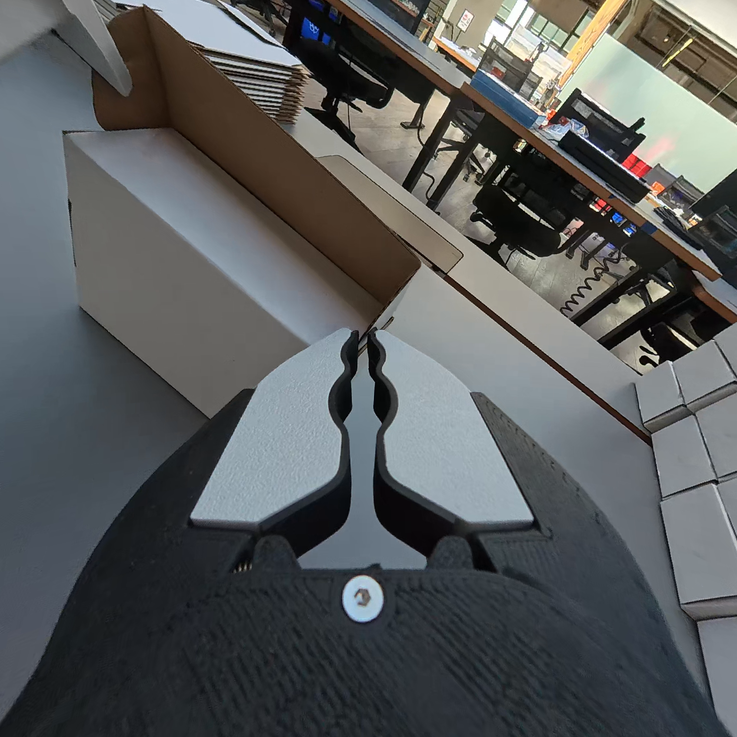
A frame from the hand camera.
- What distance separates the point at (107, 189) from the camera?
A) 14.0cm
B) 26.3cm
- A) 14.0cm
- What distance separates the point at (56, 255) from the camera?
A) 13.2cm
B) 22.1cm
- B) 22.1cm
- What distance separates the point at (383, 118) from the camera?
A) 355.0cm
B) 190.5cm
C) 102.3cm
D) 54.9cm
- A) 355.0cm
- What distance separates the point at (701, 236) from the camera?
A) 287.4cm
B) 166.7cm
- A) 287.4cm
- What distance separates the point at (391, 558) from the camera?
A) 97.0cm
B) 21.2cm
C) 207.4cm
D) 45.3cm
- B) 21.2cm
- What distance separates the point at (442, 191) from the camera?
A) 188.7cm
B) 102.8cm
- A) 188.7cm
